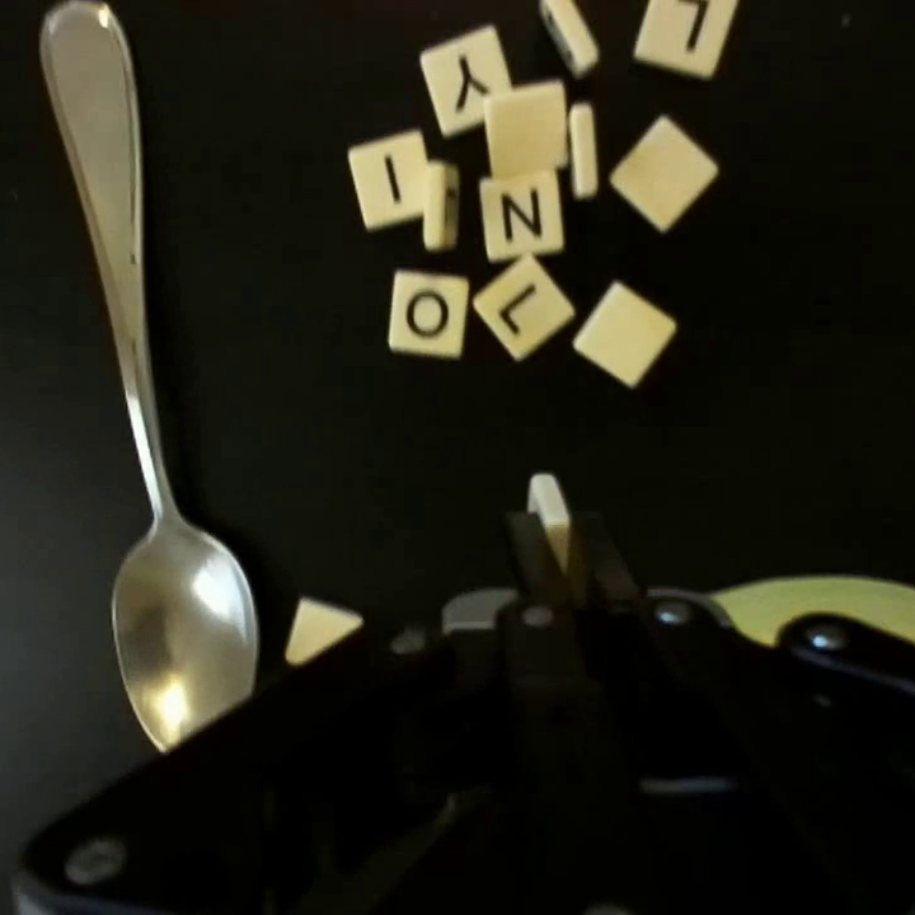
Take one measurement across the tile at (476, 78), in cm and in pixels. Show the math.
Physical size ≈ 1.9 cm
Edge pixels: (429, 93), (507, 69)
Apparent size = √((507 − 429)² + (93 − 69)²) = 82 px
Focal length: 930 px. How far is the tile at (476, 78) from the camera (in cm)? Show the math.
Depth = focal length × physical size / apparent size = 930 × 1.9 / 82 = 21.5 cm
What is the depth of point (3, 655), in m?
0.28
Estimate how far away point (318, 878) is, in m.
0.10
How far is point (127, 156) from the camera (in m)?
0.24
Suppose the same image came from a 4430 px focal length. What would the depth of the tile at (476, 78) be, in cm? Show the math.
Depth = focal length × physical size / apparent size = 4430 × 1.9 / 82 = 102.6 cm
